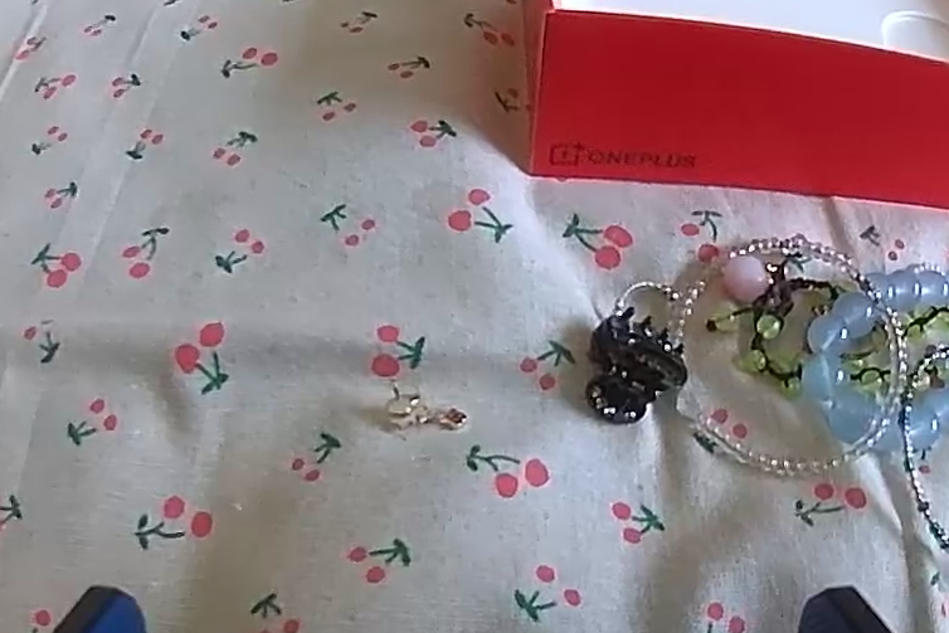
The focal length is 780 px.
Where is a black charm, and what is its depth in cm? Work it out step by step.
Pixel: (634, 360)
Opposite edges: (598, 327), (655, 399)
Apparent span = sqrt((655 - 598)^2 + (399 - 327)^2) = 92 px
True span ≈ 2.2 cm
Distance = focal length * true span / apparent span = 780 * 2.2 / 92 = 18.7 cm
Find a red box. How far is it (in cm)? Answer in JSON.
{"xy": [662, 69], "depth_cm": 17.6}
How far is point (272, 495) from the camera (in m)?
0.169
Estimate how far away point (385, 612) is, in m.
0.151
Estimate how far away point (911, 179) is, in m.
0.201
